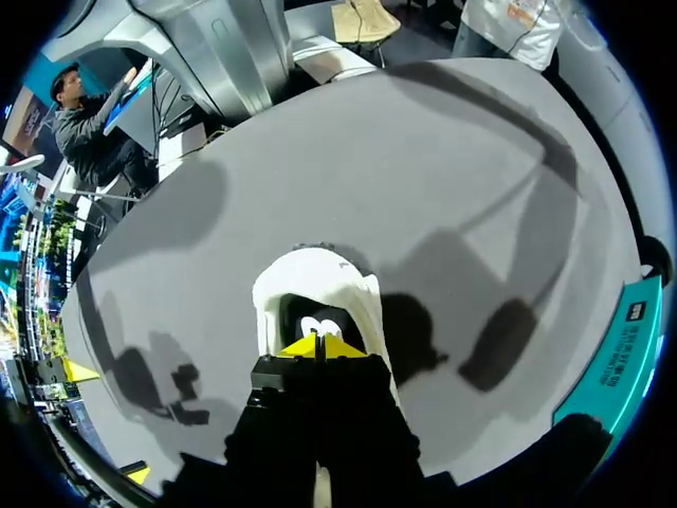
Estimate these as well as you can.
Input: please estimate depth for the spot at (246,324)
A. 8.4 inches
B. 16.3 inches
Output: A
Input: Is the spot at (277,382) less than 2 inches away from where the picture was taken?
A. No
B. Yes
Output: A
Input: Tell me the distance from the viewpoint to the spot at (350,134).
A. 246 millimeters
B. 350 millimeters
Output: A
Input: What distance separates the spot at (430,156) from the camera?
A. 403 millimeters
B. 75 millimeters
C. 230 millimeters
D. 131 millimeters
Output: C
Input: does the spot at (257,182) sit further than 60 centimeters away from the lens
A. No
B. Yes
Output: A
